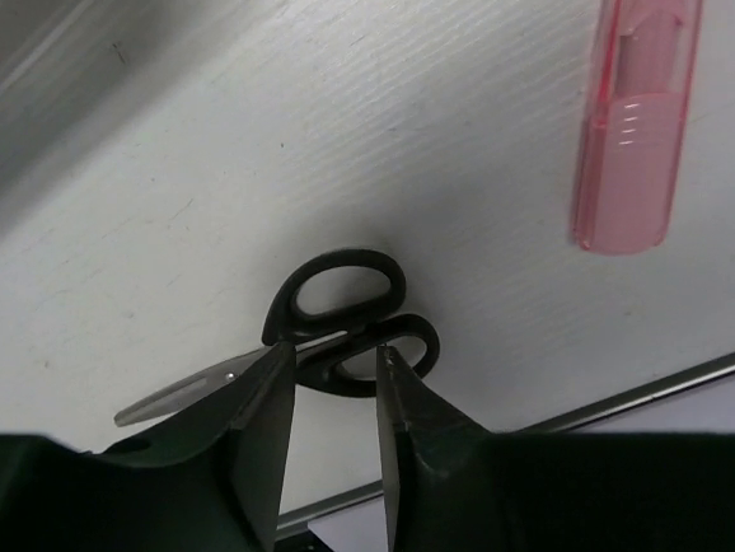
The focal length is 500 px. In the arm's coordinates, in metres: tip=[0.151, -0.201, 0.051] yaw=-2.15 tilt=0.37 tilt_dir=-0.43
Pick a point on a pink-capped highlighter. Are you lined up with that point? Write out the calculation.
Pink-capped highlighter: at (647, 27)
Where the gripper would land: (345, 288)
Offset right in the image ≈ 0.081 m
Offset up in the image ≈ 0.086 m
Image right, in the arm's axes = (cos(yaw), sin(yaw)) = (cos(-2.15), sin(-2.15)) = (-0.547, -0.837)
Image up, in the arm's axes = (-sin(yaw), cos(yaw)) = (0.837, -0.547)
Move = offset right × image right + offset up × image up = 0.081 × (-0.547, -0.837) + 0.086 × (0.837, -0.547) = (0.028, -0.115) m
Target = tip + move = (0.151, -0.201) + (0.028, -0.115) = (0.179, -0.316) m
Length of the move = √(0.028² + (-0.115)²) = 0.118 m
Lined up (within 0.02 m)? 0.118 ≥ 0.02, so no
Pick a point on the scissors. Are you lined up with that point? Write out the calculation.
Scissors: at (368, 326)
Where the gripper would land: (345, 288)
Offset right in the image ≈ 0.009 m
Offset up in the image ≈ -0.014 m
Image right, in the arm's axes = (cos(yaw), sin(yaw)) = (cos(-2.15), sin(-2.15)) = (-0.547, -0.837)
Image up, in the arm's axes = (-sin(yaw), cos(yaw)) = (0.837, -0.547)
Move = offset right × image right + offset up × image up = 0.009 × (-0.547, -0.837) + (-0.014) × (0.837, -0.547) = (-0.017, 0.000) m
Target = tip + move = (0.151, -0.201) + (-0.017, 0.000) = (0.134, -0.201) m
Length of the move = √((-0.017)² + 0.000²) = 0.017 m
Lined up (within 0.02 m)? 0.017 < 0.02, so yes
